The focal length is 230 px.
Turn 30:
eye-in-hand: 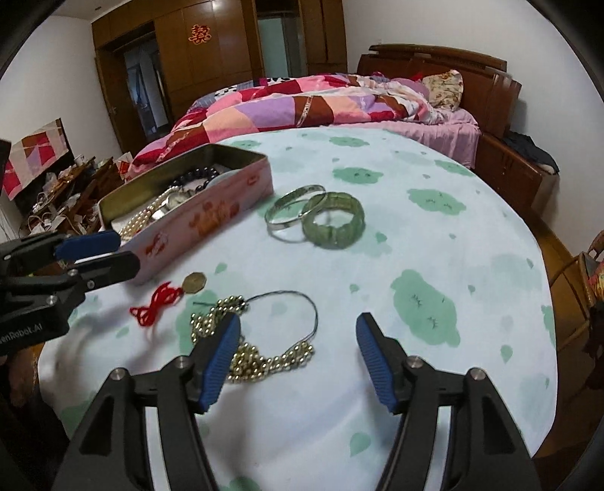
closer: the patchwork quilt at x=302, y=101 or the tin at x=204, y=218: The tin
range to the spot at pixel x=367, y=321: 10.2 centimeters
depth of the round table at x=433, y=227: 19.8 centimeters
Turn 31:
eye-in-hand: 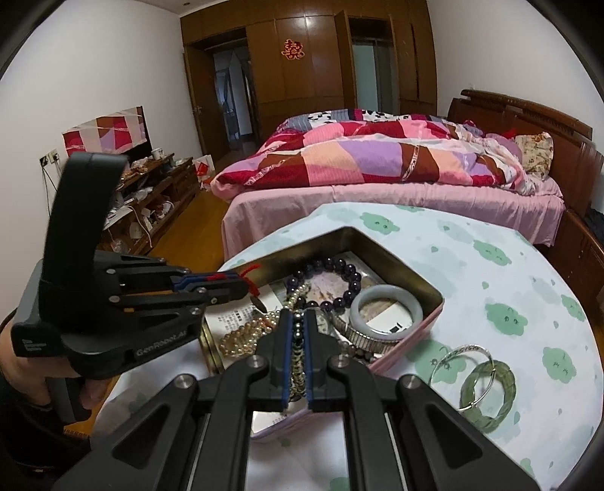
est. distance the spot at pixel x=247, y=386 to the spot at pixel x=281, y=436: 11.8 centimeters
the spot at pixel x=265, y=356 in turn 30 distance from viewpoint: 13.5 centimeters
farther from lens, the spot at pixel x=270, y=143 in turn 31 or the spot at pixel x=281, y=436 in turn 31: The spot at pixel x=270, y=143 in turn 31
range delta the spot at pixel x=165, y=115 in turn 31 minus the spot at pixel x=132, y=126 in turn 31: 54.7 centimeters
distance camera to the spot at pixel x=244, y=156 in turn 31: 332.2 centimeters
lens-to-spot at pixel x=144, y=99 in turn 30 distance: 288.5 centimeters
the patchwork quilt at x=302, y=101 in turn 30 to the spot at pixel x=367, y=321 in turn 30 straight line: 106.0 centimeters
